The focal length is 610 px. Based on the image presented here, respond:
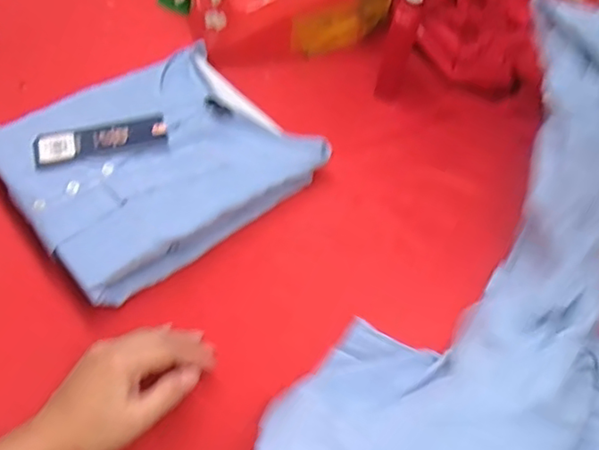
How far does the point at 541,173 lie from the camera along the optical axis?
524 mm

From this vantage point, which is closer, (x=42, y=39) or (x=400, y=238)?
(x=400, y=238)

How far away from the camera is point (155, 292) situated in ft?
1.697

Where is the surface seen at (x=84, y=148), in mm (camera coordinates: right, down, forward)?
(-198, -70, 548)

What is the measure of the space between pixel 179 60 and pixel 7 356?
35.4cm

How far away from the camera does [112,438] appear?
0.394 metres

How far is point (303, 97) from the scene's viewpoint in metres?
0.678

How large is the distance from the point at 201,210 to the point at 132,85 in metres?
0.184

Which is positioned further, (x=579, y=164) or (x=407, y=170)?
(x=407, y=170)

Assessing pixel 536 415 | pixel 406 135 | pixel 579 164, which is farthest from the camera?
pixel 406 135

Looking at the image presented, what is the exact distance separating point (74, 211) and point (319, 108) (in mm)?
290

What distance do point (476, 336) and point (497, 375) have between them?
4.0 centimetres

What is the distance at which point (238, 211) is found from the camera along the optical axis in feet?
1.786

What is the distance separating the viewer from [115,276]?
0.480 meters

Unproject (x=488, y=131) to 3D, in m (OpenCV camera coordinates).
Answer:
(0.193, -0.095, 0.667)

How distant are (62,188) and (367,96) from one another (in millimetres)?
346

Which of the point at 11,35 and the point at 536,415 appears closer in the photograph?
the point at 536,415

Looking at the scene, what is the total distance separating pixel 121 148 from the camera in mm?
554

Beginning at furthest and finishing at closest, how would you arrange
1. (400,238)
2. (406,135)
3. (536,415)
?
(406,135) > (400,238) > (536,415)

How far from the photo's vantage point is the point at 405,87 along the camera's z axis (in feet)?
2.280

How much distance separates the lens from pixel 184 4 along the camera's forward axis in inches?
27.46

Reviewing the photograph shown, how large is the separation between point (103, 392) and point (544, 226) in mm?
365

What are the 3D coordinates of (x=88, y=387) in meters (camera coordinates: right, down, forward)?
(-0.146, 0.113, 0.402)
